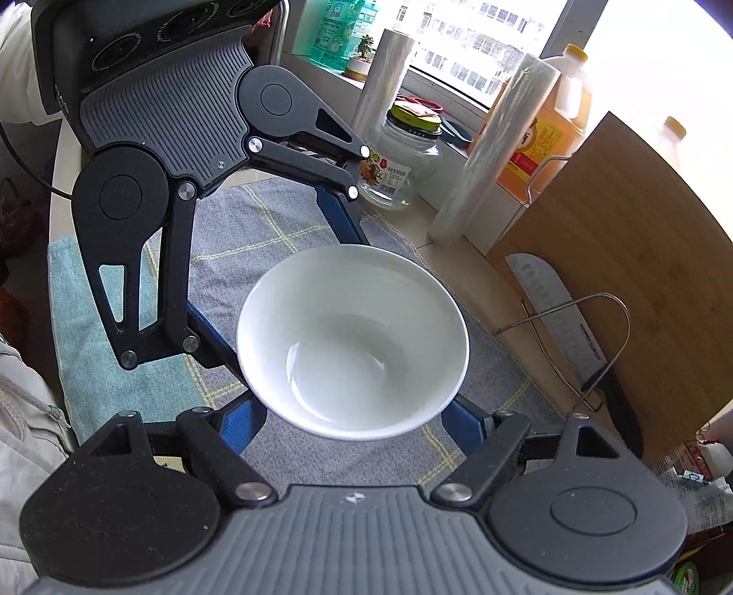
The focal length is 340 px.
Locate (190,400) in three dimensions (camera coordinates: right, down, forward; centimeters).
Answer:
(-13.4, 7.2, 24.8)

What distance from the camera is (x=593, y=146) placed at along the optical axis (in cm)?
27.8

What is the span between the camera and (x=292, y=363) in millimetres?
157

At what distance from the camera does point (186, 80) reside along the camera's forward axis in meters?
0.10

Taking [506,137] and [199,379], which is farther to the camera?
[506,137]

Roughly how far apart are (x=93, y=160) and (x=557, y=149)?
473 mm

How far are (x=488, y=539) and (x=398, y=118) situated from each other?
46.6 cm

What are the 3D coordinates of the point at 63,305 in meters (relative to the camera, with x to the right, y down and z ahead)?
(-0.292, -0.007, 0.248)

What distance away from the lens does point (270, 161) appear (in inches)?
5.61

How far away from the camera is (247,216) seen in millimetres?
392

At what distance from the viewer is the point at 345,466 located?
25.2 cm

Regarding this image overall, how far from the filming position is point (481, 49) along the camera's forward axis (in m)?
0.47

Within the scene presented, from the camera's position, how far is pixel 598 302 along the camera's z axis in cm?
30.2

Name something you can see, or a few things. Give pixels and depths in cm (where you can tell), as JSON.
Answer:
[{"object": "oil jug", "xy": [550, 124], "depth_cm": 33.9}, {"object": "bamboo cutting board", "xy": [642, 256], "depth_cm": 26.5}, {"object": "glass jar", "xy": [403, 160]}, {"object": "plain white bowl", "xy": [353, 339], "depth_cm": 17.2}]

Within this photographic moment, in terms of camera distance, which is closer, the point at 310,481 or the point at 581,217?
the point at 310,481

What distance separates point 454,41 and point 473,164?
1.241ft

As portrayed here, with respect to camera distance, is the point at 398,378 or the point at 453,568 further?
the point at 398,378

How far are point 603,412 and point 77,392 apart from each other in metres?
0.60
